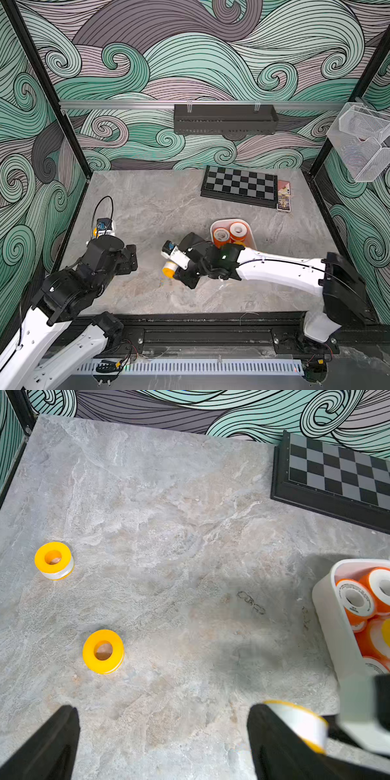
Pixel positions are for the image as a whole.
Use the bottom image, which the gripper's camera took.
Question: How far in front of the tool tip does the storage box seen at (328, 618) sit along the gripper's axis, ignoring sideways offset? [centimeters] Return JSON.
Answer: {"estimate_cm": 24.4}

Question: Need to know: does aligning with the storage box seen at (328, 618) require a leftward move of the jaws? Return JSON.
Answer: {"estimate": false}

